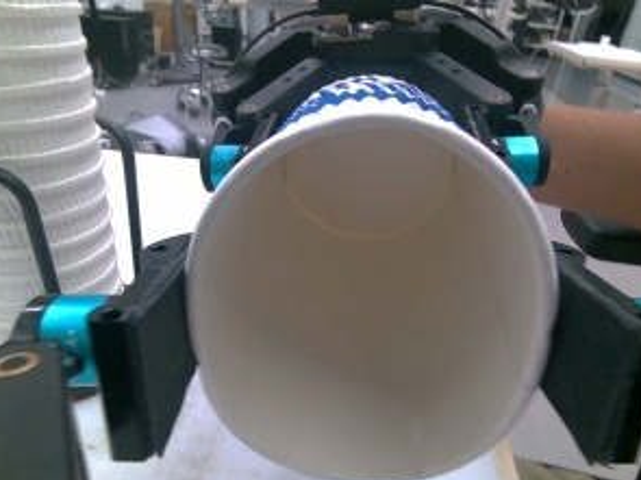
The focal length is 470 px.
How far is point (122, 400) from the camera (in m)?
0.075
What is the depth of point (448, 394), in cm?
10.1
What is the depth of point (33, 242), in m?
0.206
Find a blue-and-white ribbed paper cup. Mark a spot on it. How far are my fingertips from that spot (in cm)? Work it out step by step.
Where the fingertips would meet: at (353, 291), depth ≈ 11.4 cm
Blue-and-white ribbed paper cup: at (372, 270), depth ≈ 14.2 cm
Forward = object depth - fingertip depth = 14.2 - 11.4 = 2.8 cm
Right of the fingertips ≈ 0.8 cm
Down from the fingertips ≈ -0.4 cm
Distance = sqrt(forward^2 + right^2 + down^2) = sqrt(2.8^2 + 0.8^2 + (-0.4)^2) = 2.9 cm
